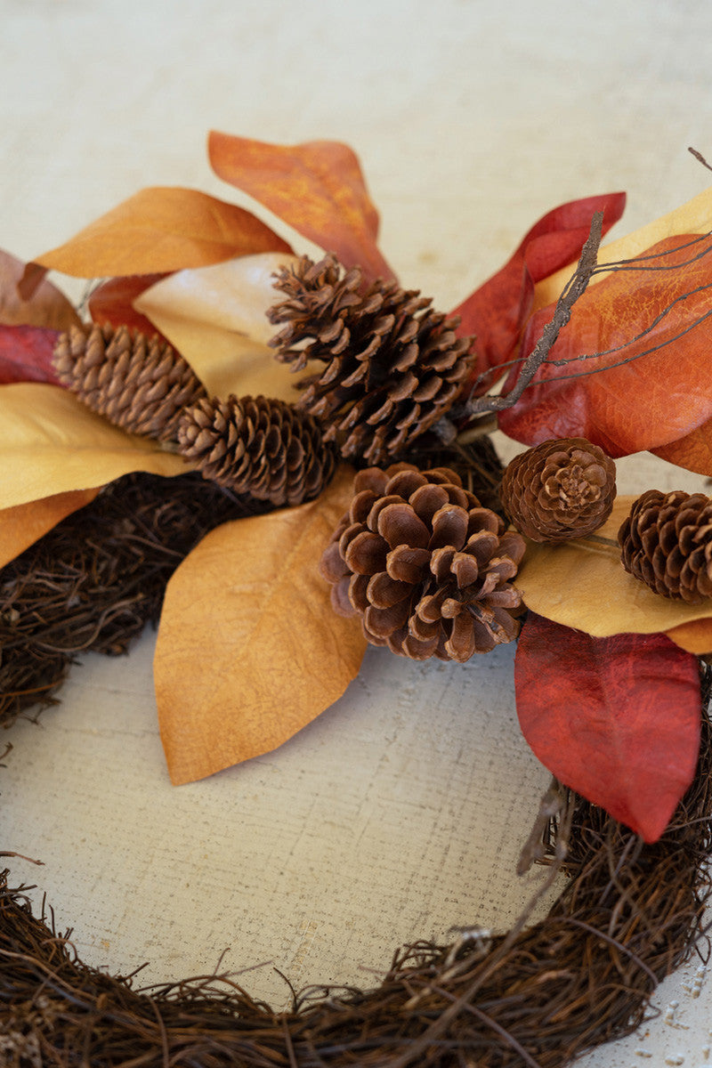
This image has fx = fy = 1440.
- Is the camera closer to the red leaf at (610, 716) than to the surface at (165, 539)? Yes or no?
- Yes.
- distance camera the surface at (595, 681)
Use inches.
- 15 in.
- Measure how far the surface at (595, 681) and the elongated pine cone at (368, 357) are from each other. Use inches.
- 4 in.
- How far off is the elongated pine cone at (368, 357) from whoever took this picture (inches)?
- 16 in.
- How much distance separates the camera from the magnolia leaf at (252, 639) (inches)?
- 17 in.
